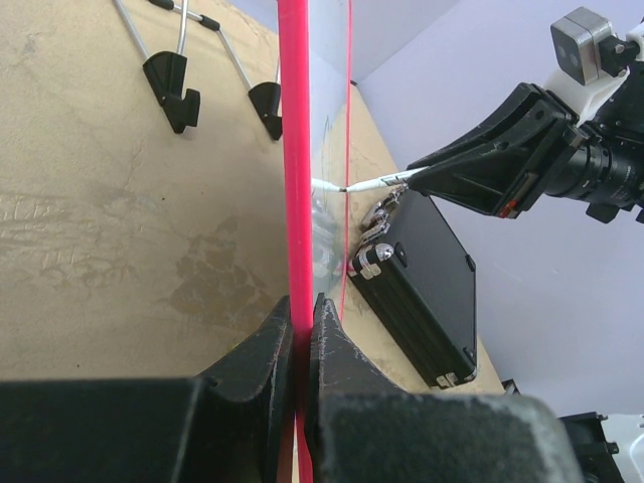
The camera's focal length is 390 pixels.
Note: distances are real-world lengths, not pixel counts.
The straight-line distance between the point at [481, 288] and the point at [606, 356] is 23.6 cm.
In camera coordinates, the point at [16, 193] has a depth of 22.1 cm.
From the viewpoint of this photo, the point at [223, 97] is 43.7 cm away.
